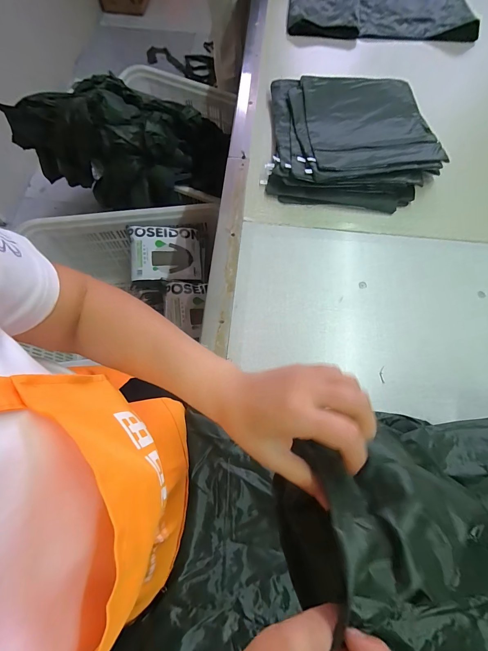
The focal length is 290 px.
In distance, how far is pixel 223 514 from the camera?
1.322 feet

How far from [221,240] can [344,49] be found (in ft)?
2.44

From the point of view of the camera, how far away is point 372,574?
180 millimetres

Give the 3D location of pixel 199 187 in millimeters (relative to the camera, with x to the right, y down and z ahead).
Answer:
(-169, -523, 1115)

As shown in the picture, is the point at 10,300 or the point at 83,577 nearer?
the point at 83,577

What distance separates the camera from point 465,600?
1.214ft

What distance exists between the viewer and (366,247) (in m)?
0.58

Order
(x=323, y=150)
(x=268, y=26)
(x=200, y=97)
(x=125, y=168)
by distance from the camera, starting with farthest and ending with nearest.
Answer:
(x=200, y=97), (x=125, y=168), (x=268, y=26), (x=323, y=150)

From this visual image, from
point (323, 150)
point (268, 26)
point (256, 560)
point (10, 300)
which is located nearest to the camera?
point (10, 300)

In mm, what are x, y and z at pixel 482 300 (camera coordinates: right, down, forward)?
(449, -47, 552)

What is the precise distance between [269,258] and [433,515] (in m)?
0.45

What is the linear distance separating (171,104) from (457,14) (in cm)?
94.3

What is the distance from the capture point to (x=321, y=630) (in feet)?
0.56

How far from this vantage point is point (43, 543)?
169 millimetres

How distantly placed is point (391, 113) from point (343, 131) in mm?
136

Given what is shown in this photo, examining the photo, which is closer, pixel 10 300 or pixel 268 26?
pixel 10 300

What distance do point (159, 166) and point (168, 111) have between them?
23.7cm

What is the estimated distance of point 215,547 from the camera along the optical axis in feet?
1.28

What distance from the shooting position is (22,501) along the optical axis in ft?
0.52

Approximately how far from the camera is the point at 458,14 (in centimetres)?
83.8

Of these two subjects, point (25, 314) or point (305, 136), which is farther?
point (305, 136)

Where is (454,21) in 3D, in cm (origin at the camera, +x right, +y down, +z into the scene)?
(59.8, -86.2, 83.2)

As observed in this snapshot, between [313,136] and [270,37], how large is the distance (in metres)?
0.39
